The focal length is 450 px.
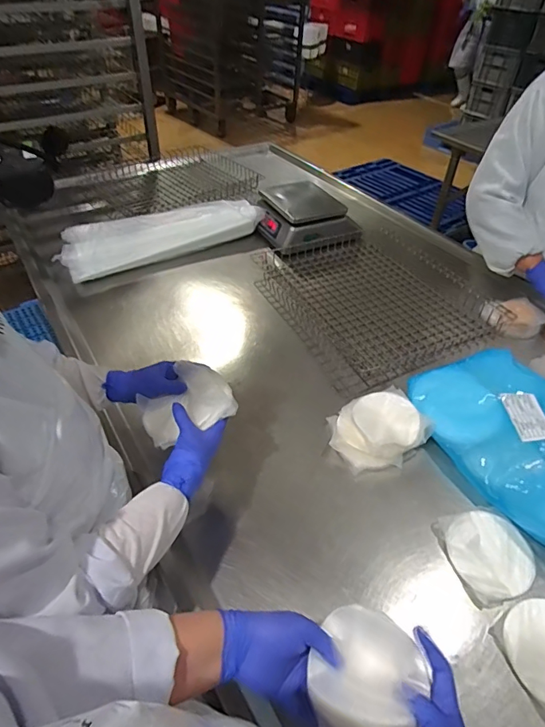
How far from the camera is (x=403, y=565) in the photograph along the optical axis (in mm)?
671

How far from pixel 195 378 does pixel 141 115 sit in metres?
1.547

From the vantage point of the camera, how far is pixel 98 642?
0.393 metres

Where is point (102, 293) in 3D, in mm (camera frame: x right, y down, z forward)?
(-440, -182, 1161)

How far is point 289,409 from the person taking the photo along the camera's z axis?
2.903 ft

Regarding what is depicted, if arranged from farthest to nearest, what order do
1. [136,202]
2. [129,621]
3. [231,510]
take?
1. [136,202]
2. [231,510]
3. [129,621]

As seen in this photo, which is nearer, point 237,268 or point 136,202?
point 237,268

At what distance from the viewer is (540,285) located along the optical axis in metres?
1.067

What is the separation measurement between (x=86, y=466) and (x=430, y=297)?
0.932 meters

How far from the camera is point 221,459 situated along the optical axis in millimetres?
798

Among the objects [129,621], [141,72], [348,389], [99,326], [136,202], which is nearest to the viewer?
[129,621]

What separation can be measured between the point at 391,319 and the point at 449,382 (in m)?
0.273

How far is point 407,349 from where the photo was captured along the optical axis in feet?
3.279

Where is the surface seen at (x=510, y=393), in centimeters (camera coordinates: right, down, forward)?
(43.2, 5.4, 81.1)

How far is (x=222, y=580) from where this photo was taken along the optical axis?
2.167 feet

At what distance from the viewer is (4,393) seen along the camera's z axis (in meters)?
0.452

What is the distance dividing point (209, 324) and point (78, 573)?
69.4cm

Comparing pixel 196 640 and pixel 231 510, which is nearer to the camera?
pixel 196 640

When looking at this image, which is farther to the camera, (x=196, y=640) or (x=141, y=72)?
(x=141, y=72)

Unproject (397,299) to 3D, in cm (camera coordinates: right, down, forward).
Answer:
(32.0, -16.4, 115.0)

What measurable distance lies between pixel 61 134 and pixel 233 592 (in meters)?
1.930

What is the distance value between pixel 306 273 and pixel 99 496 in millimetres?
813

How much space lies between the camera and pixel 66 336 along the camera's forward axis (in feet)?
3.338
